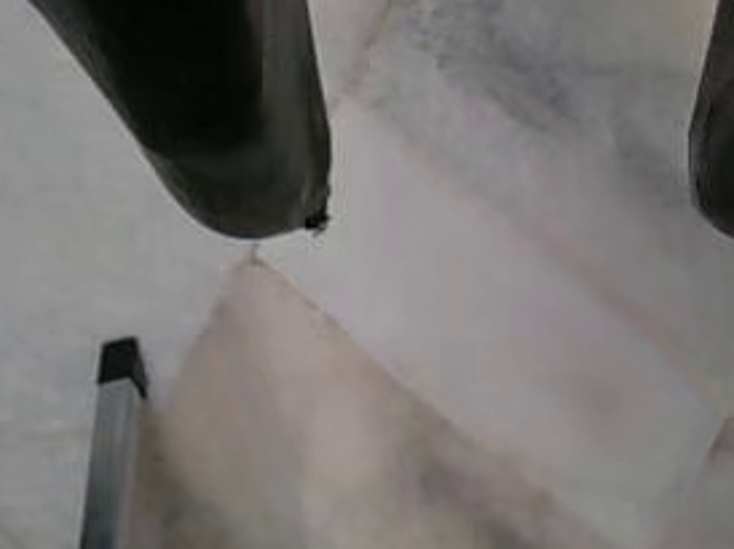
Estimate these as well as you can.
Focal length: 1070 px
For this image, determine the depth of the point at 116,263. around 63.2 centimeters
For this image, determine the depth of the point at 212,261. around 62.8 centimeters
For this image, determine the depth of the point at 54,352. around 63.6 centimeters
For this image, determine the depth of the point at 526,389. around 62.2 centimeters
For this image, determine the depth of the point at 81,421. around 63.7 centimeters
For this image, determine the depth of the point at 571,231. around 61.6 centimeters
